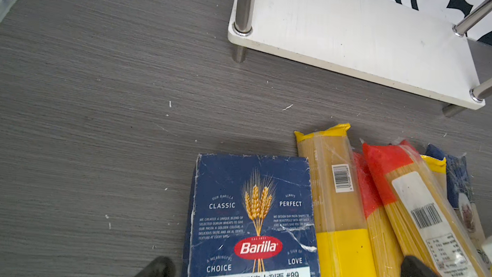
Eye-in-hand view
which is closer to the gripper fingertips, the white label or the wide blue Barilla pack?
A: the wide blue Barilla pack B: the white label
A
Is the direct distance between the yellow spaghetti bag at (342, 227) and the gripper's fingertips over 20 inches?
A: No B: Yes
A
